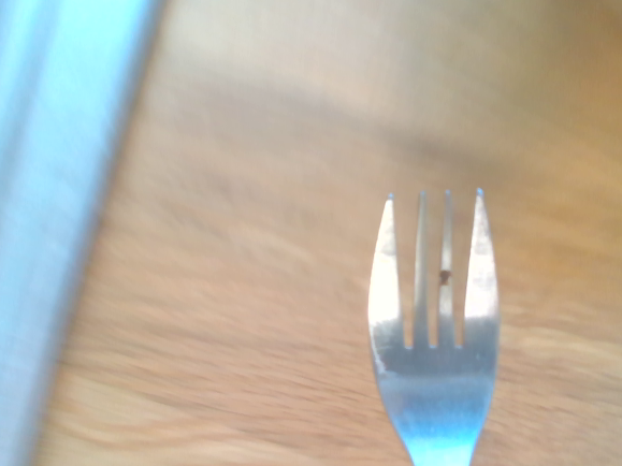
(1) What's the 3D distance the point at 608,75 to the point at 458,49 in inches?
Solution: Looks like 1.9 inches.
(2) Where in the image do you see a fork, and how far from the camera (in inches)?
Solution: 433,379, 8.6 inches
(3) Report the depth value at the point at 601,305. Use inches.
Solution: It's about 8.8 inches away.
